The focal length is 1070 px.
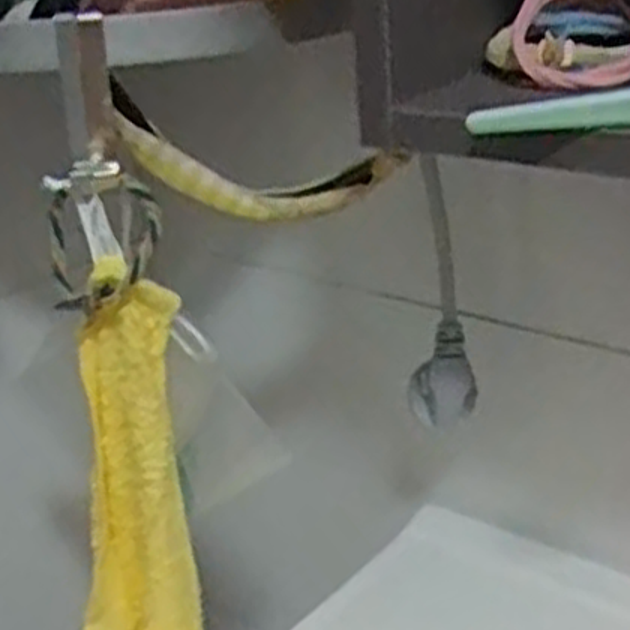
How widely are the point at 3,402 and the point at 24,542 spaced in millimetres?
110

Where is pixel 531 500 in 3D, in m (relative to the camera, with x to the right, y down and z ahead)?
(0.121, 0.103, 0.601)

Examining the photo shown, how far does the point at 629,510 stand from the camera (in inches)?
22.50

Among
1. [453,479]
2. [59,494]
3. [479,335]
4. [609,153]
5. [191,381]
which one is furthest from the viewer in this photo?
[59,494]

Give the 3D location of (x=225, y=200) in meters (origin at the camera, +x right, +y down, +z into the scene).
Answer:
(-0.039, -0.050, 0.468)

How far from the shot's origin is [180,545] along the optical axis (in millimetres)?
498

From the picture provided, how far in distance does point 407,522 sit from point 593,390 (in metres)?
0.14

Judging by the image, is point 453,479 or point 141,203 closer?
point 141,203

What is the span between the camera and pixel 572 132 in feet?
1.14

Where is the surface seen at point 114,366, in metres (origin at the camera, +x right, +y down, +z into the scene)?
(-0.089, 0.023, 0.474)

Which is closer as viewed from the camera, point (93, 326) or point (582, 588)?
point (93, 326)

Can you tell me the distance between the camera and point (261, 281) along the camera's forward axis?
652 mm

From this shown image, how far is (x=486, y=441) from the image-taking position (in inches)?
23.29

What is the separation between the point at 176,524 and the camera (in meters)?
0.49

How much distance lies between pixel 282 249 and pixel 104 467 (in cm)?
19.7

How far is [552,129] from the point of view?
34.6 cm

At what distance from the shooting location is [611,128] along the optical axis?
34.5 cm

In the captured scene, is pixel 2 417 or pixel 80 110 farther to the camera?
pixel 2 417

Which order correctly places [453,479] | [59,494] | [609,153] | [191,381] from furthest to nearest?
[59,494] > [453,479] > [191,381] > [609,153]

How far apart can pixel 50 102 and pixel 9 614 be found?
40.4 cm

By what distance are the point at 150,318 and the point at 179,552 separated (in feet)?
0.38

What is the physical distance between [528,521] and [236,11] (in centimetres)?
32.6

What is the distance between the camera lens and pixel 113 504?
503 mm
